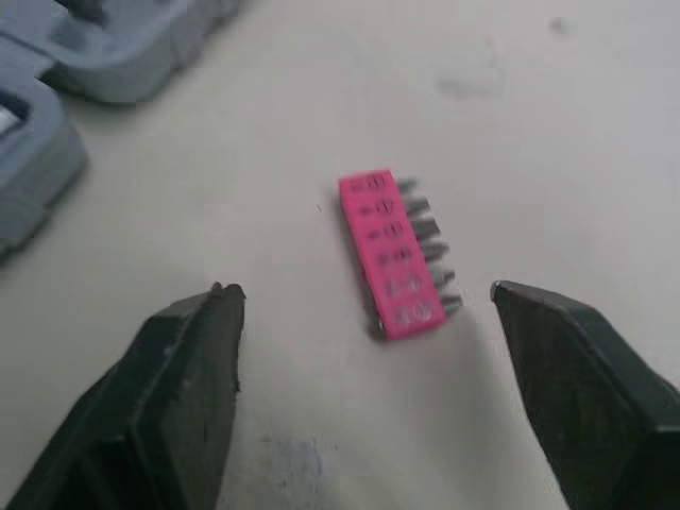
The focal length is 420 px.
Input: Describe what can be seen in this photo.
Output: A pink strip holding a row of metal screwdriver bits lies on a pale, slightly marked surface. Two gripper fingers reach in from the bottom corners, on either side of it. Part of a blurry grey-blue object shows in the top left corner.
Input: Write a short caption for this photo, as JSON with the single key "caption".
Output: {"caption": "A strip of screwdriver bits on a table between two gripper fingers"}
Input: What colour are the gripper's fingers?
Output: The gripper's fingers are black.
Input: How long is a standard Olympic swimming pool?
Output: A standard Olympic swimming pool is 50 metres long.
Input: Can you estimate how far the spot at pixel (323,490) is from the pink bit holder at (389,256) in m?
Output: 0.061 m
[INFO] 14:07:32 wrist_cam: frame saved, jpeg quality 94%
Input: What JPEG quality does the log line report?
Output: 94%
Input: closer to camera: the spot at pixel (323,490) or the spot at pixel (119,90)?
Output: the spot at pixel (323,490)
